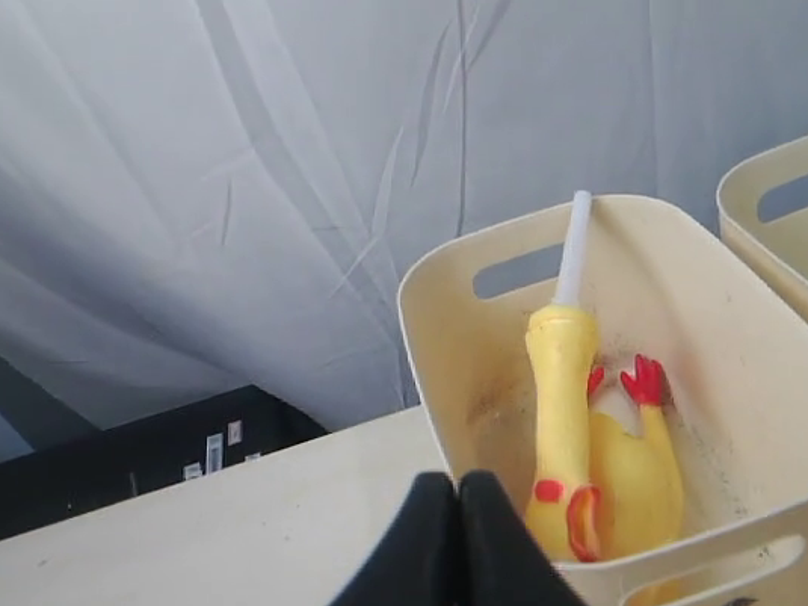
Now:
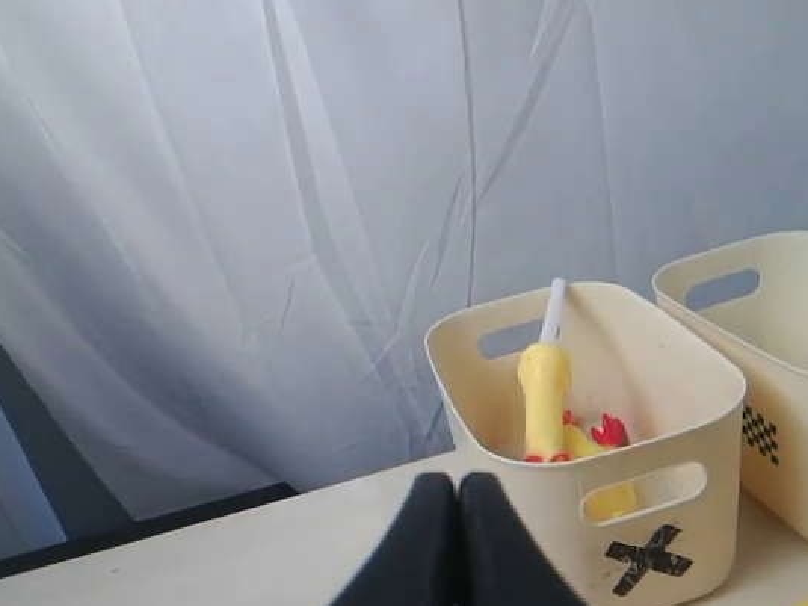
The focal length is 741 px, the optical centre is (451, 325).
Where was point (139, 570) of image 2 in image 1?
[72, 564]
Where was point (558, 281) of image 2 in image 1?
[581, 197]
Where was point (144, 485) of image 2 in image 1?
[103, 398]
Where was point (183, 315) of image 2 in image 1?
[98, 228]
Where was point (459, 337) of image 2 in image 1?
[449, 276]
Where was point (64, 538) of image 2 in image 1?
[31, 449]
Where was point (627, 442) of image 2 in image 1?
[666, 394]
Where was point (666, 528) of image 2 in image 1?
[737, 601]
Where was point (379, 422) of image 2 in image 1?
[361, 338]
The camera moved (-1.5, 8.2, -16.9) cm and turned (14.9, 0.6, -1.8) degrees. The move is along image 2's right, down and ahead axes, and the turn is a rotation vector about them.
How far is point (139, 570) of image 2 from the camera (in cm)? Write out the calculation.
Same point in image 1: (72, 564)
Lens distortion: small
Without the rotation = (72, 564) rotated by (-14.9, -0.6, 1.8) degrees = (0, 790)
Shift in y = 790 - 570 = 220 px
Pixels from centre = 790 - 325 = 465 px
Depth = (focal length · move down - pixels from centre · move ahead) / shift = (741 · 8.2 - 465 · (-16.9)) / 220 = (6076.2 - (-7858.5)) / 220 = 13934.7 / 220 = 63.3 cm
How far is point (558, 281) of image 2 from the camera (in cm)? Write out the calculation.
Same point in image 1: (581, 197)
Lens distortion: small
Without the rotation = (581, 197) rotated by (-14.9, -0.6, 1.8) degrees = (573, 395)
Shift in y = 395 - 281 = 114 px
Pixels from centre = 395 - 325 = 70 px
Depth = (focal length · move down - pixels from centre · move ahead) / shift = (741 · 8.2 - 70 · (-16.9)) / 114 = (6076.2 - (-1183)) / 114 = 7259.2 / 114 = 63.7 cm
